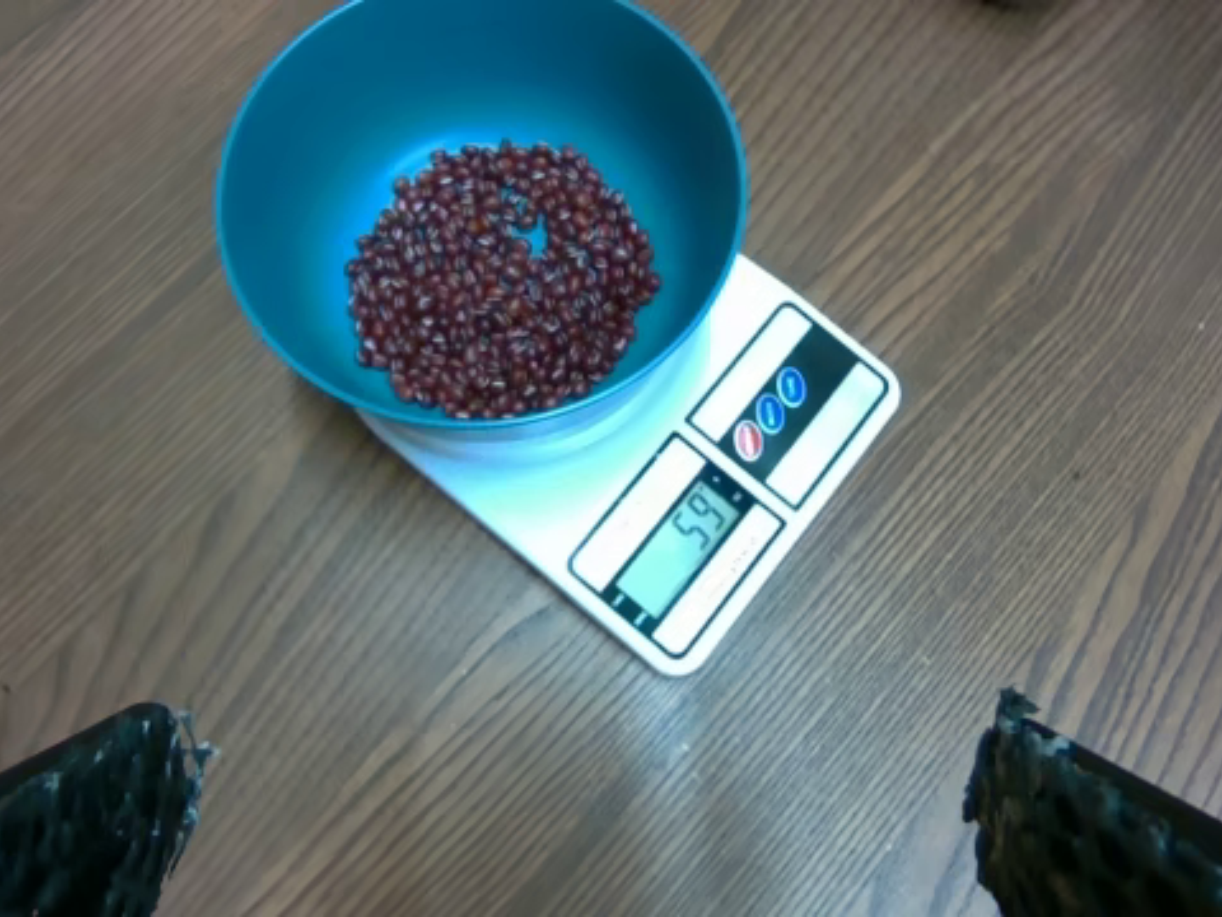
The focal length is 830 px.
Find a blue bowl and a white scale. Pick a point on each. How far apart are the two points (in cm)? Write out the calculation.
Blue bowl: at (416, 77), depth ≈ 30.6 cm
White scale: at (653, 495), depth ≈ 31.3 cm
Difference across the image ≈ 17.9 cm
Depth difference = 31.3 - 30.6 = 0.7 cm
Straight-line distance = √(difference across the image² + depth difference²) = √(17.9² + 0.7²) = 17.9 cm
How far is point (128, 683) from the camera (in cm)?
31.4
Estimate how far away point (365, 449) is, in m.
0.340
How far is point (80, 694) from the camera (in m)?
0.313
